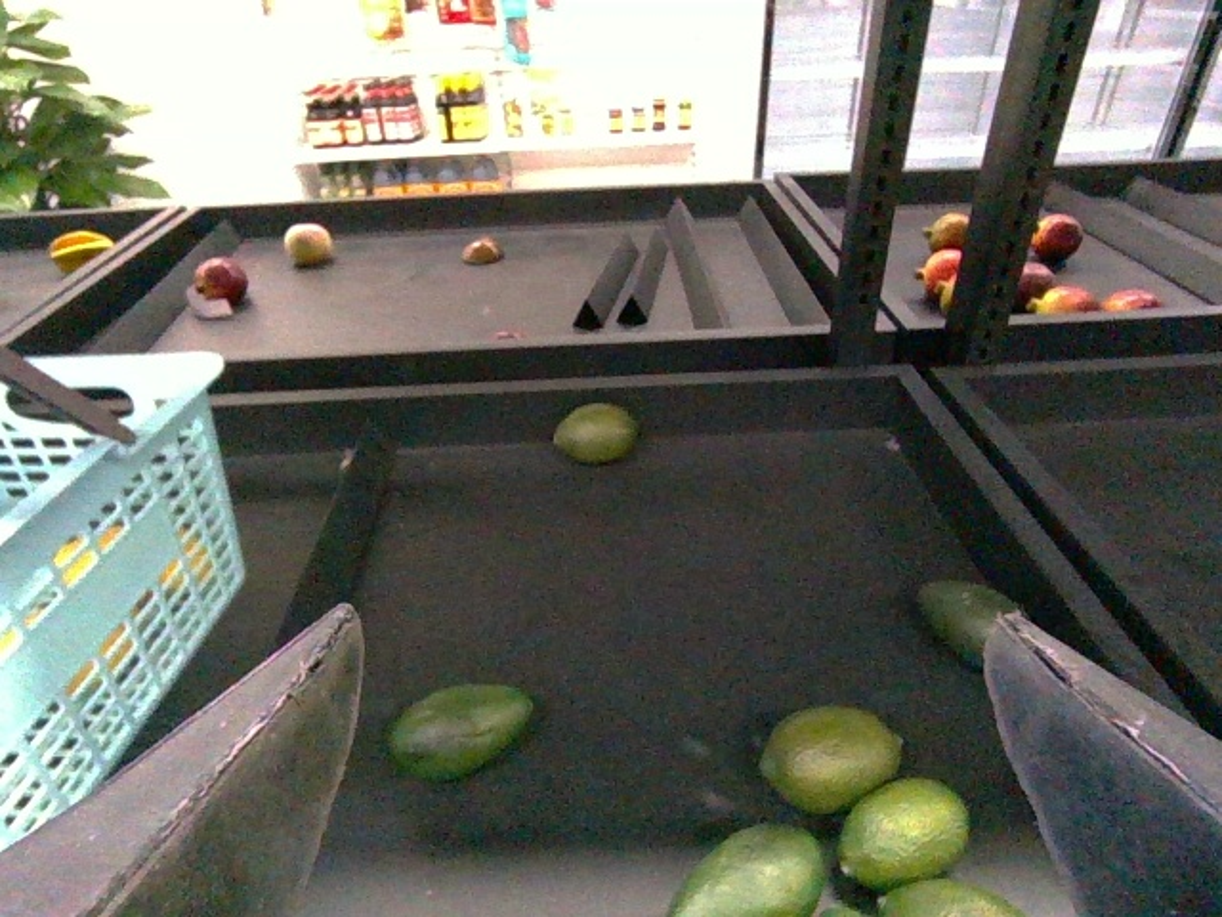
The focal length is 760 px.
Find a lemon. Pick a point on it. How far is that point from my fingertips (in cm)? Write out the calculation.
Where the fingertips would meet: at (671, 638), depth ≈ 10.0 cm
Lemon: at (825, 755), depth ≈ 47.5 cm
Forward = object depth - fingertip depth = 47.5 - 10.0 = 37.5 cm
Right of the fingertips ≈ 12.6 cm
Down from the fingertips ≈ 15.8 cm
Distance = √(forward² + right² + down²) = √(37.5² + 12.6² + 15.8²) = 42.6 cm
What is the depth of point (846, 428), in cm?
90.5
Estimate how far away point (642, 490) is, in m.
0.817
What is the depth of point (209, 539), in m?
0.540
